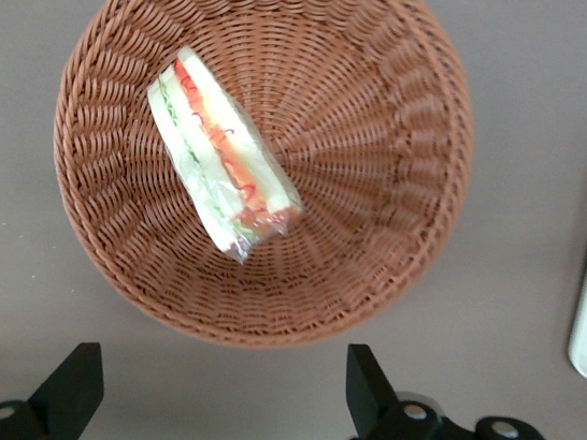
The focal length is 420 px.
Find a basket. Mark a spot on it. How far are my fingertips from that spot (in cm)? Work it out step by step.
Where the fingertips would meet: pixel (227, 350), depth ~ 16.3 cm
Basket: pixel (385, 116), depth ~ 32.5 cm
Forward = object depth - fingertip depth = 32.5 - 16.3 = 16.2 cm
Right of the fingertips ~ 11.1 cm
Down from the fingertips ~ -13.1 cm
Total distance = sqrt(forward**2 + right**2 + down**2) = sqrt(16.2**2 + 11.1**2 + (-13.1)**2) = 23.6 cm
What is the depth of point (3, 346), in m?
0.392
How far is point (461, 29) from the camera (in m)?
0.321
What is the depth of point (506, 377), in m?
0.411
